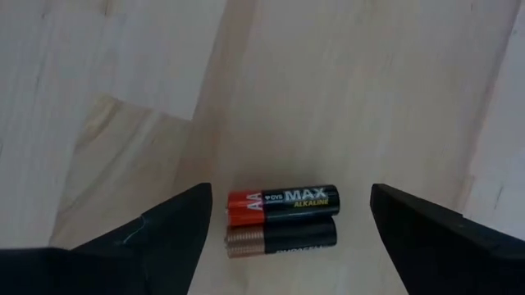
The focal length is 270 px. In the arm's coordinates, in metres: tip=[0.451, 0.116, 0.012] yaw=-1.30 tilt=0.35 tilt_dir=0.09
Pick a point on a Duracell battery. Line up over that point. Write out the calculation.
Duracell battery: at (294, 236)
Going straight down, the gripper lands at: (288, 192)
Offset right in the picture ≈ 0.002 m
Offset up in the picture ≈ -0.018 m
Picture right, in the arm's axes = (cos(yaw), sin(yaw)) = (cos(-1.30), sin(-1.30)) = (0.267, -0.964)
Picture up, in the arm's axes = (-sin(yaw), cos(yaw)) = (0.964, 0.267)
Move = offset right × picture right + offset up × picture up = 0.002 × (0.267, -0.964) + (-0.018) × (0.964, 0.267) = (-0.017, -0.007) m
Target = tip + move = (0.451, 0.116) + (-0.017, -0.007) = (0.434, 0.109) m
Distance to move = √((-0.017)² + (-0.007)²) = 0.018 m
Lined up to begin with (within 0.02 m)? 0.018 < 0.02, so yes
